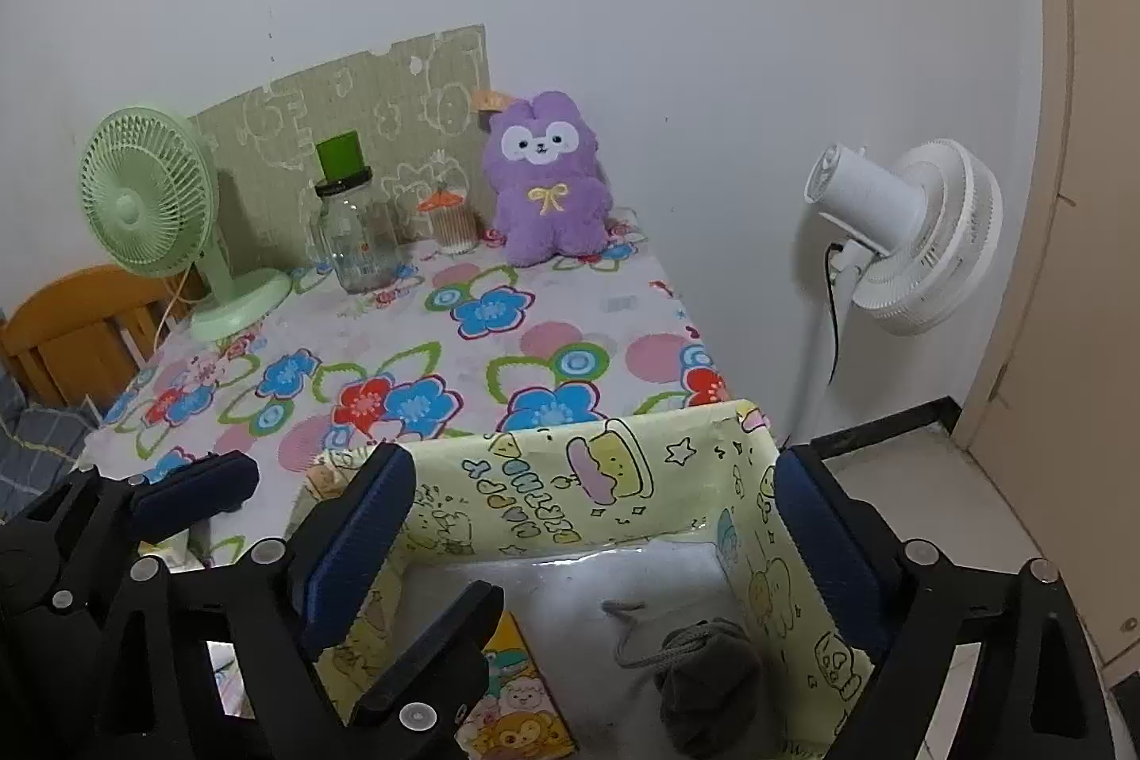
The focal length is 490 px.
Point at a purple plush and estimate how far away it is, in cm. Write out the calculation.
Pixel: (541, 150)
Opposite edges: (494, 189), (597, 167)
Apparent span = √((597 - 494)² + (189 - 167)²) = 105 px
Actual span ≈ 12.3 cm
Depth = focal length × actual span / apparent span = 490 × 12.3 / 105 = 57.4 cm
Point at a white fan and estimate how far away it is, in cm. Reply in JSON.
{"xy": [921, 225], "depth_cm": 52.0}
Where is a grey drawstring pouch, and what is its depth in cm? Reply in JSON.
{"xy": [709, 662], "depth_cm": 14.6}
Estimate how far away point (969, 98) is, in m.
0.627
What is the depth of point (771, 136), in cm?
65.5
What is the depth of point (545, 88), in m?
0.589
